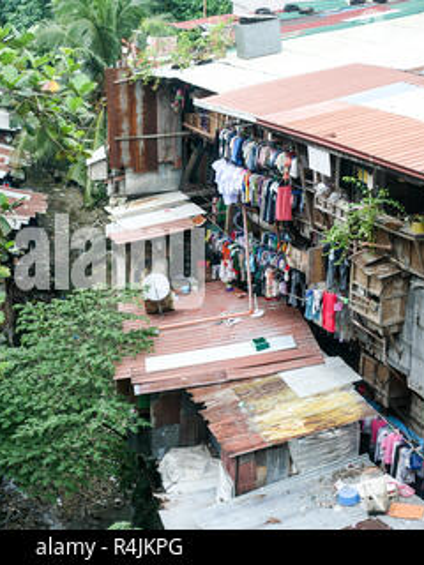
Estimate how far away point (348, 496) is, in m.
11.57
